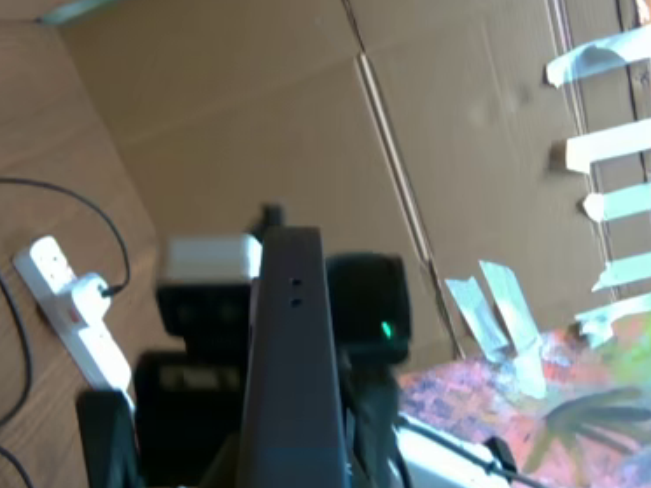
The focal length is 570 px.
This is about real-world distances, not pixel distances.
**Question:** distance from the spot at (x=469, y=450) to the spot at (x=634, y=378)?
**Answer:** 0.850 metres

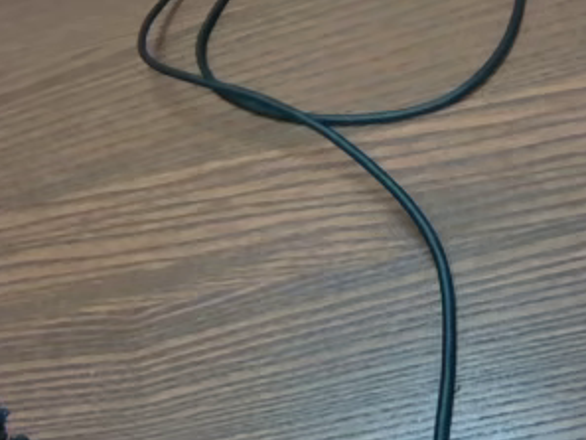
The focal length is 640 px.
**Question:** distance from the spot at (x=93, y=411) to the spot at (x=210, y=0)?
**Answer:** 0.254 metres

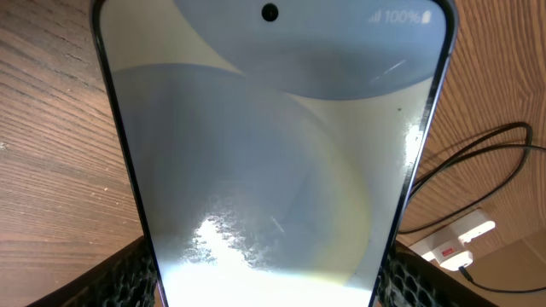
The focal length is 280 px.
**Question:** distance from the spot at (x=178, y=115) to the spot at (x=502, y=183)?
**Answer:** 0.499 metres

